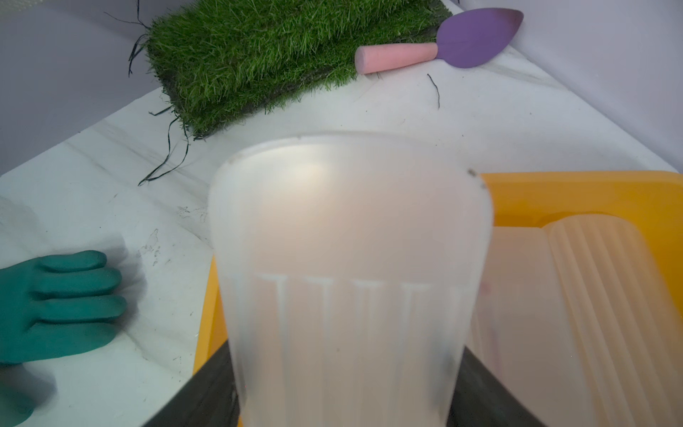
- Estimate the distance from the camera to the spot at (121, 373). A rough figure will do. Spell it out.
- Two hundred two millimetres.
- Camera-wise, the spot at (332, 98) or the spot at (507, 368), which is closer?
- The spot at (507, 368).
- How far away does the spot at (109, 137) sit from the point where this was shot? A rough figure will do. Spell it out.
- Two hundred eighty-three millimetres.
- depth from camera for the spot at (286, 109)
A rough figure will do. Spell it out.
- Two hundred eighty-six millimetres.
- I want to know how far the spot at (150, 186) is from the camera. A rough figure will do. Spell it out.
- Two hundred fifty-nine millimetres.
